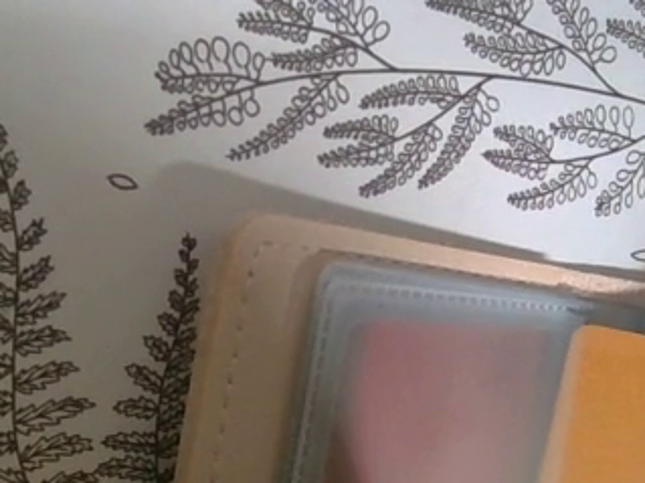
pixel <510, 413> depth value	4 in.
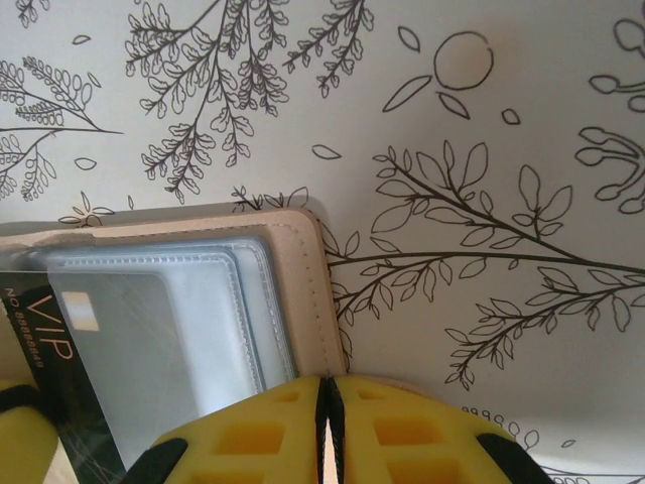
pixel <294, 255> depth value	3 in.
